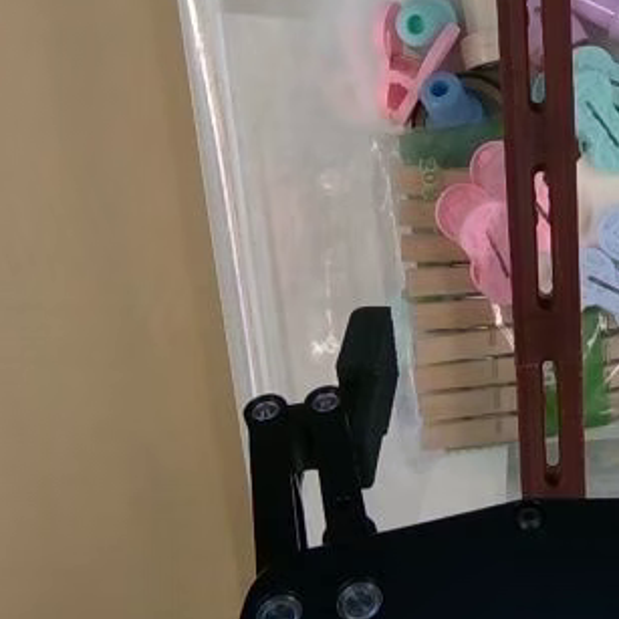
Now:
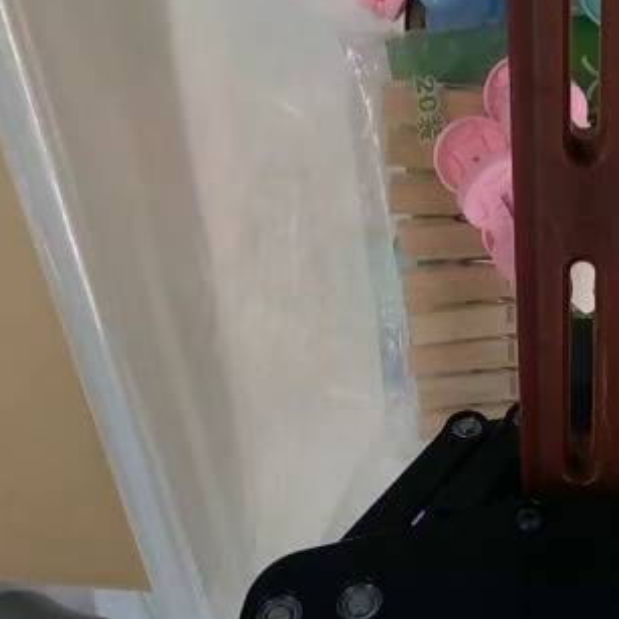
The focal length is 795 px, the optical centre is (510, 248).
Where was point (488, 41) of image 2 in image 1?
[472, 134]
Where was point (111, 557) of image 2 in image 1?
out of view
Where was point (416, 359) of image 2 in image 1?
[420, 379]
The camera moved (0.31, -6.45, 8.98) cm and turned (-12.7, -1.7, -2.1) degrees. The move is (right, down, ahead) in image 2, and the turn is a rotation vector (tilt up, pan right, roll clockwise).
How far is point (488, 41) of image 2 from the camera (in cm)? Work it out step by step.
In image 1: (472, 134)
Lens distortion: small
Corrected for the turn = (472, 134) rotated by (12.7, 1.7, 2.1) degrees = (502, -56)
Parallax in y = -56 - 41 = -97 px
Pixels from centre = -56 - 248 = -304 px
Depth = (focal length · move down - pixels from centre · move ahead) / parallax = (795 · (-6.45) - (-304) · 8.98) / (-97) = (-5127.75 - (-2729.92)) / (-97) = -2397.83 / (-97) = 24.7 cm
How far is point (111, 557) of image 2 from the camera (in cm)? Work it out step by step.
In image 1: out of view, so can't triangulate
Depth ≈ 44.0 cm
